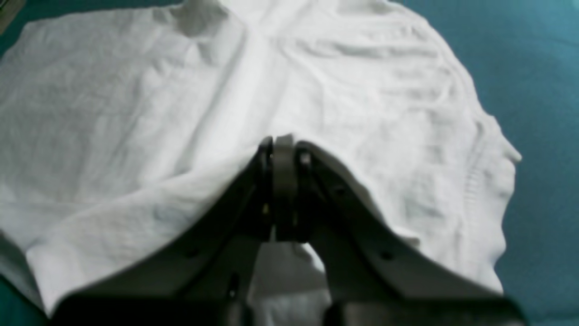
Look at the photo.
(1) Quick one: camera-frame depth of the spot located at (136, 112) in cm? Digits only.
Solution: 23.4
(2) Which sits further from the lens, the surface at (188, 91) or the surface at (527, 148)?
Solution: surface at (188, 91)
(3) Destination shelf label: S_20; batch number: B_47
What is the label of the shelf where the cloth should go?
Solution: The cloth should go to the shelf labelled S_20.
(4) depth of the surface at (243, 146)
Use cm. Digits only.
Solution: 19.9
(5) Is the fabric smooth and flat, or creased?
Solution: Creased, with soft folds
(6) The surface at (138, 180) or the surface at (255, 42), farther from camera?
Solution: surface at (255, 42)
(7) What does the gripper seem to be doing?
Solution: Handling or folding a cloth
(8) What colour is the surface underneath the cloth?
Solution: Dark teal
